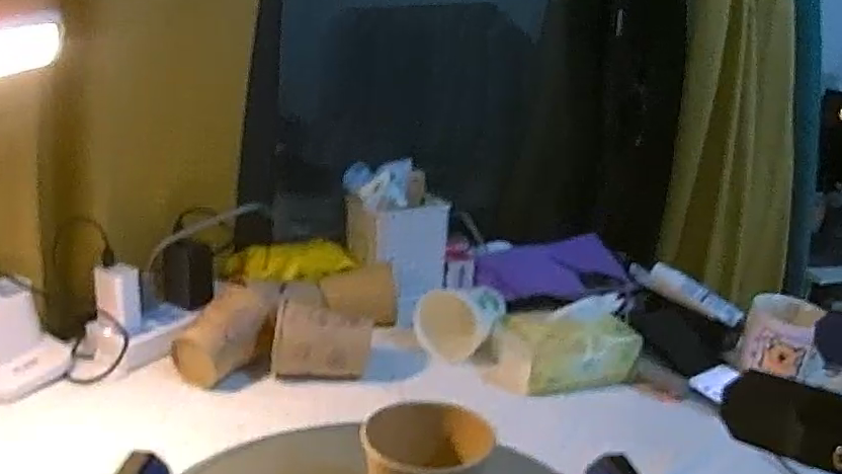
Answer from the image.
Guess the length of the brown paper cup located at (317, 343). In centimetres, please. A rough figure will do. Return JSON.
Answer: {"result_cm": 8}
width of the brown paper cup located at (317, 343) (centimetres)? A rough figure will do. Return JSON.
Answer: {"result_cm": 6}
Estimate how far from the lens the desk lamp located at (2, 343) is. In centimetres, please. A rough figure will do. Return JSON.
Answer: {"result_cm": 49}
